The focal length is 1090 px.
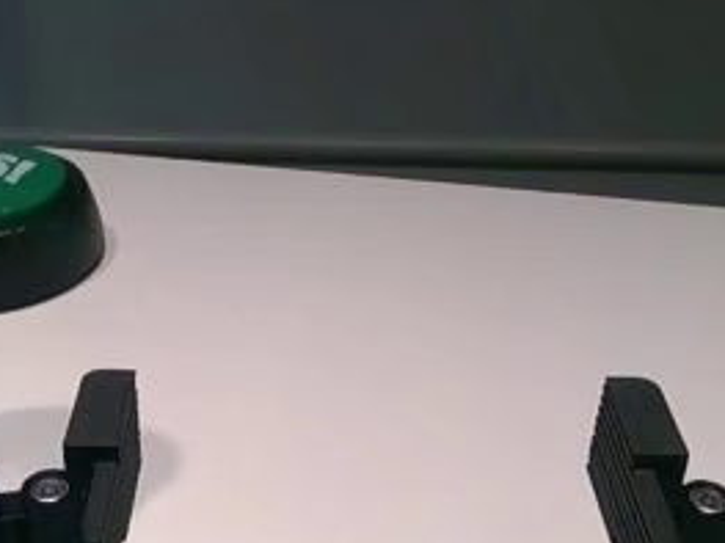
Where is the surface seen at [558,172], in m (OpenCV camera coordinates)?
(0.146, -0.074, 0.825)

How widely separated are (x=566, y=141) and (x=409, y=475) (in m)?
0.56

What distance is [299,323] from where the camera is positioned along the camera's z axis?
375 mm

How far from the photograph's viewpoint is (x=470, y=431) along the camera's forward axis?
0.33 meters

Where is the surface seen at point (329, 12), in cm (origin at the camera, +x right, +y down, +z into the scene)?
(-2.8, -21.4, 89.8)

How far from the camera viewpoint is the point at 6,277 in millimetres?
368

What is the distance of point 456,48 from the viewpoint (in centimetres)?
89.1

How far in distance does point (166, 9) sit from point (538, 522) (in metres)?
0.73

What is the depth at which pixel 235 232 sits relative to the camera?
0.43 metres

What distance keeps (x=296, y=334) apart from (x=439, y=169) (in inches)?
18.42

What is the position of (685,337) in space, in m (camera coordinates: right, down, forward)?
(0.109, 0.022, 0.376)

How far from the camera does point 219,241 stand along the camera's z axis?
1.389 ft

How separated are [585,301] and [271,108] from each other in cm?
60.7

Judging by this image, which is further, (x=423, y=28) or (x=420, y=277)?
(x=423, y=28)

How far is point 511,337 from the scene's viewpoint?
372 millimetres

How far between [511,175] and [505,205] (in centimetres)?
37.4

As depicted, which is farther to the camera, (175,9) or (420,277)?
(175,9)

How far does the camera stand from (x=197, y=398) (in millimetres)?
337

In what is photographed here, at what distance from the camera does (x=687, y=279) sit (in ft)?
1.34
